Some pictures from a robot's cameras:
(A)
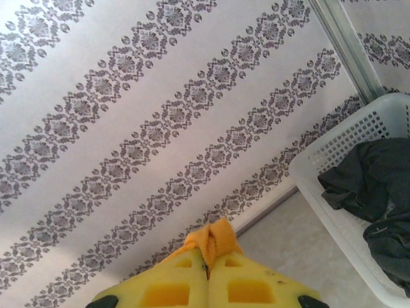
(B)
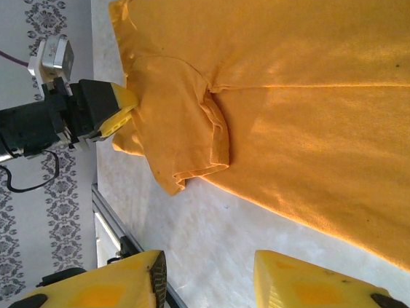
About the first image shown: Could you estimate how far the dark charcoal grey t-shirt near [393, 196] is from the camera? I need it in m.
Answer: 0.487 metres
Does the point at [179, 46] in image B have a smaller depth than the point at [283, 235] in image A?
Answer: yes
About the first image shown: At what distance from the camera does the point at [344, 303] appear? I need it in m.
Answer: 0.466 metres
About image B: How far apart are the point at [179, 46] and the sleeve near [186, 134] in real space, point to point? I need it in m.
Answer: 0.093 metres
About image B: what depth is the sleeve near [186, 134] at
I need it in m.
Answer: 0.300 metres
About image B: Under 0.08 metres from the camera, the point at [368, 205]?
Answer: no
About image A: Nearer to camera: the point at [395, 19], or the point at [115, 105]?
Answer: the point at [395, 19]
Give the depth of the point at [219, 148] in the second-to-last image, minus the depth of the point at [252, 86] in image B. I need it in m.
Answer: 0.403 metres
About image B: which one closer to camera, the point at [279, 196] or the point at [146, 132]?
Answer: the point at [279, 196]
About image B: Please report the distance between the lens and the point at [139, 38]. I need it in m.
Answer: 0.359 metres
